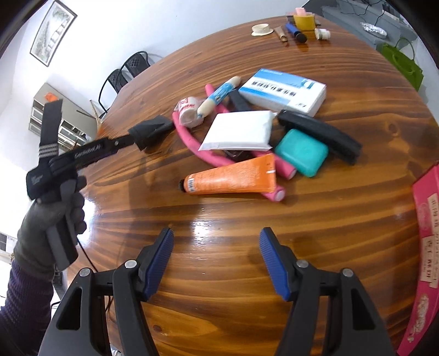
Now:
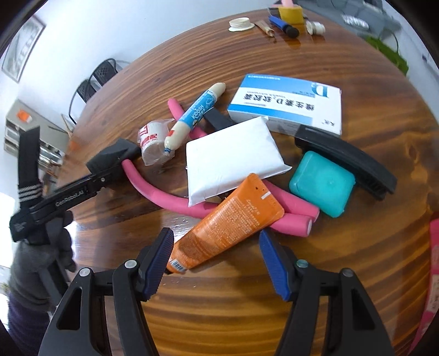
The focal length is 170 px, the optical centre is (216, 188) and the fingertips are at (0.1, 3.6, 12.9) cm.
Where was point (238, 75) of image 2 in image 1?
[253, 70]
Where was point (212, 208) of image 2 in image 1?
[220, 162]
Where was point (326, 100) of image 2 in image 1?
[307, 91]
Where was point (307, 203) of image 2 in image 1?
[285, 162]
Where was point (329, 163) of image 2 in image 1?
[307, 137]
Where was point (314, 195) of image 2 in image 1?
[291, 158]
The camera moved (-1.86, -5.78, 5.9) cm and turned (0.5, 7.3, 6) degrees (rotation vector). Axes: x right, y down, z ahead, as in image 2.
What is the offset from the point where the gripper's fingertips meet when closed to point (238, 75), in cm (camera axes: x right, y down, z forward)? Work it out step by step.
In image 1: (253, 70)
Lens distortion: too large to triangulate
Estimated depth ≈ 20.2 cm
Right of the camera ≈ 3.2 cm
Down from the camera ≈ -16.3 cm
From the fingertips = (right, down, depth) − fingertips = (3.2, -16.3, 20.2) − (0.1, 3.6, 12.9) = (3.1, -19.9, 7.3) cm
Is that point where the fingertips would close? no
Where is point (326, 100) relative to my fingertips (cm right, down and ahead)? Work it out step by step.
In image 1: (307, 91)
Lens distortion: significant, but it mostly cancels in the depth
Corrected for the turn = (307, 91) rotated by (-0.5, -7.3, -6) degrees = (271, 91)
Disparity in x = 271 − 326 = -55 px
Pixels from centre = 271 − 216 = 55 px
Depth = (focal length × move right − pixels from centre × move ahead) ÷ disparity = (170 × (-1.86) − 55 × 5.9) ÷ (-55) = (-316.2 − 324.5) ÷ (-55) = -640.7 ÷ (-55) = 11.6 cm
Right of the camera ≈ 10.2 cm
Down from the camera ≈ -8.2 cm
From the fingertips = (right, down, depth) − fingertips = (10.2, -8.2, 11.6) − (0.1, 3.6, 12.9) = (10.1, -11.8, -1.3) cm
Is that point where the fingertips would close? no
